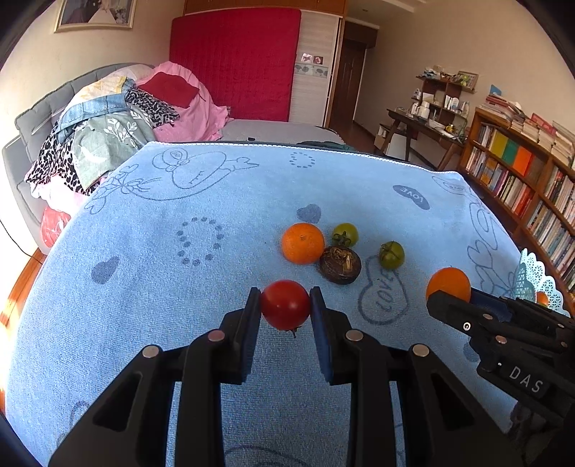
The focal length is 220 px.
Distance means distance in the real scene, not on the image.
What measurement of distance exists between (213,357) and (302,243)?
137 millimetres

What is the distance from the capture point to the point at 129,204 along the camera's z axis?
23.6 centimetres

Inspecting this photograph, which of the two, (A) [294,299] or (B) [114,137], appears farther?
(B) [114,137]

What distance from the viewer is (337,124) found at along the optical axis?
4.08 m

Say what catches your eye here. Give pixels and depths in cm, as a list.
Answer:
- red tomato (285, 305): 11.3 cm
- light blue towel (143, 251): 19.0 cm

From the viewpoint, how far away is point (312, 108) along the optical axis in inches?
114.76

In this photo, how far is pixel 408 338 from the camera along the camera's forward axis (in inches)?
6.36

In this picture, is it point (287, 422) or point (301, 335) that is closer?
point (287, 422)

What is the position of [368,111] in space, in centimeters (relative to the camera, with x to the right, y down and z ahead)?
(174.7, -266.1, 388.8)

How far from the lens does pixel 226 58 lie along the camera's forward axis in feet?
7.00

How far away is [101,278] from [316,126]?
7.584ft

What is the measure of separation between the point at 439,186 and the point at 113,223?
1.954 ft

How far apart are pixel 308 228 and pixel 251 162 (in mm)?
206

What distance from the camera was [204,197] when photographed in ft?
0.86

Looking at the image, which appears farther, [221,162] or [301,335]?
[221,162]

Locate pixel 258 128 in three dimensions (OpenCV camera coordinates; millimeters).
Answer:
(-238, -974, 1794)

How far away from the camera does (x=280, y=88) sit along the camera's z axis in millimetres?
2446

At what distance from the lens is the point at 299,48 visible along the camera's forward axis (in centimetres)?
231.2
